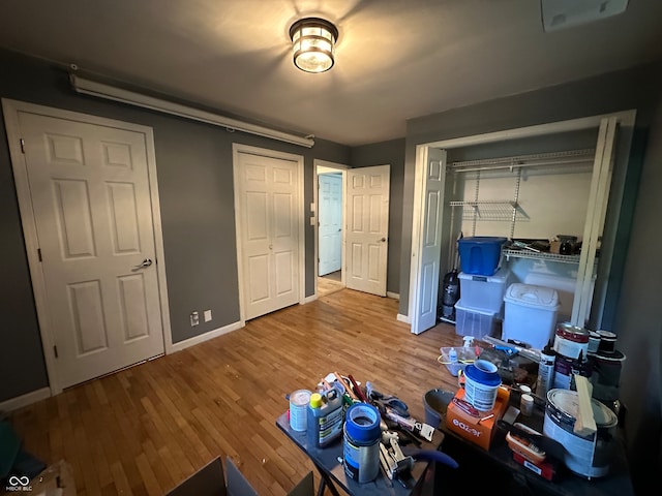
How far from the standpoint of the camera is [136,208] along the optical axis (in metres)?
2.29

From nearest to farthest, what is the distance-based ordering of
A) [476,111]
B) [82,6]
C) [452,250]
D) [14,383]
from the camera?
[82,6] → [14,383] → [476,111] → [452,250]

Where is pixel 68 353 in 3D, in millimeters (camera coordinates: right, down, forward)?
(-2049, 829, 2068)

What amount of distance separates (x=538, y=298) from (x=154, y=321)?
3550 millimetres

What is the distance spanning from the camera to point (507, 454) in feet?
2.75

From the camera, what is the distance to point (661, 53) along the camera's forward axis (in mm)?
1722

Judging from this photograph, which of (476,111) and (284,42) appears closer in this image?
(284,42)

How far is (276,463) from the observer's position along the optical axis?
4.96 ft

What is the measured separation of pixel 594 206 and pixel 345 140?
2.98 meters

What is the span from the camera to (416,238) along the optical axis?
2.86m

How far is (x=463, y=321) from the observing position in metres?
2.91

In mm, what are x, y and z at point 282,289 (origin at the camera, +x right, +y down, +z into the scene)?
(-668, 581, 3674)

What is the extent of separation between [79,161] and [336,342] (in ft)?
8.87

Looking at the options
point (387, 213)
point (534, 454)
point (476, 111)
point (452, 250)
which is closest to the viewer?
point (534, 454)

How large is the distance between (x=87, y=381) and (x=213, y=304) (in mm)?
1125

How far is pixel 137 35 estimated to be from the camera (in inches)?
61.7

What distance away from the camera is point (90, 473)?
4.72ft

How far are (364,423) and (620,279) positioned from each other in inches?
97.0

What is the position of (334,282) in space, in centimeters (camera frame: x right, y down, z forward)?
(7, 66, 504)

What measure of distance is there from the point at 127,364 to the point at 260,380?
4.06ft

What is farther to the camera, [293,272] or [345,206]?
[345,206]

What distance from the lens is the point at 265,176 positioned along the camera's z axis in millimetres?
3258

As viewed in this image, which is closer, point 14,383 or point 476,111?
point 14,383
